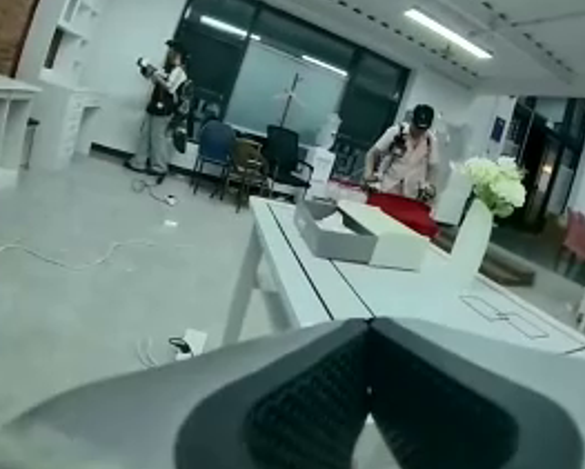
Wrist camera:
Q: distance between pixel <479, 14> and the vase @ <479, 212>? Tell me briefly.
Just about 2.99 meters.
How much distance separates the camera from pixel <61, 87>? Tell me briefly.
2.47 meters from the camera.
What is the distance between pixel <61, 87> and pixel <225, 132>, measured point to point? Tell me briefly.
Around 1.75 meters, point to point.
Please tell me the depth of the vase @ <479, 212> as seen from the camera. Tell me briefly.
0.67 meters from the camera.
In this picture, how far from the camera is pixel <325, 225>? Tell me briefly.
Roughly 0.79 meters.
